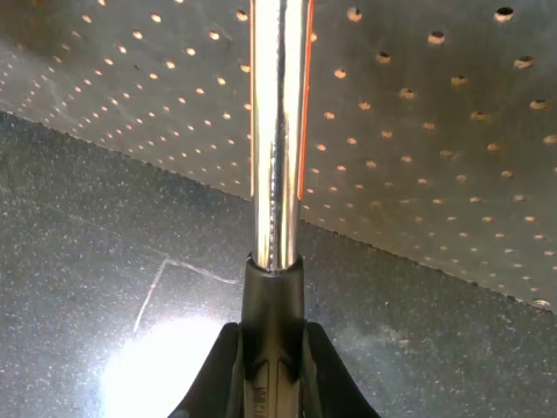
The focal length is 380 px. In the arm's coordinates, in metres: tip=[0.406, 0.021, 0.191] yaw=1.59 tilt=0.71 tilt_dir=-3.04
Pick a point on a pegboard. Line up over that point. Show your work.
Pegboard: at (475, 172)
Where the gripper would land: (271, 329)
Error right in the image: about 0.081 m
Error up in the image: about 0.061 m
Image right, in the arm's axes = (cos(yaw), sin(yaw)) = (cos(1.59), sin(1.59)) = (-0.019, 1.000)
Image up, in the arm's axes = (-sin(yaw), cos(yaw)) = (-1.000, -0.019)
Move = error right * image right + error up * image up = 0.081 * (-0.019, 1.000) + 0.061 * (-1.000, -0.019) = (-0.063, 0.080) m
New position = tip + move = (0.406, 0.021) + (-0.063, 0.080) = (0.343, 0.101) m
Length of the move = sqrt((-0.063)^2 + 0.080^2) = 0.102 m
Lined up to begin with (within 0.02 m)? 0.102 >= 0.02, so no
